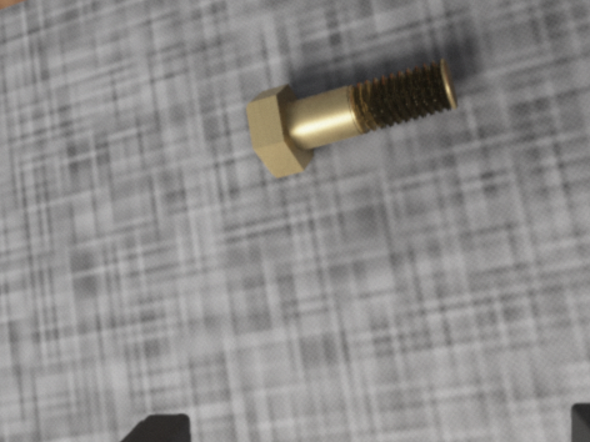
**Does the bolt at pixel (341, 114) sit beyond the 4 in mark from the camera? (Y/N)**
Y

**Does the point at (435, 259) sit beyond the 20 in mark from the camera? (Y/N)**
N

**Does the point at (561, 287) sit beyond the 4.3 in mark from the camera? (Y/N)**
Y

